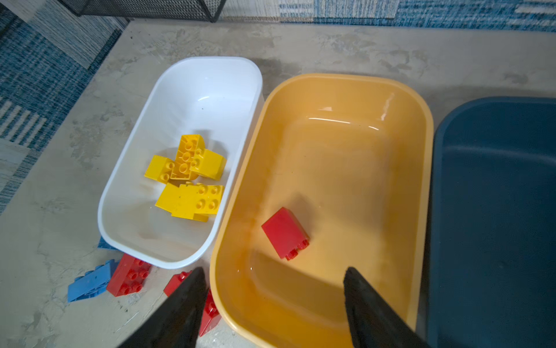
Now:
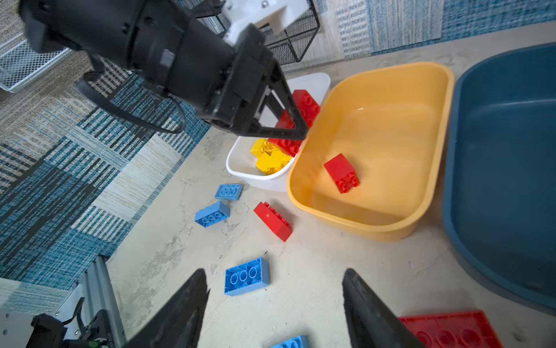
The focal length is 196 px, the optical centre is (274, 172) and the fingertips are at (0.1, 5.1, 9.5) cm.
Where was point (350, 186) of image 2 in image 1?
[298, 247]
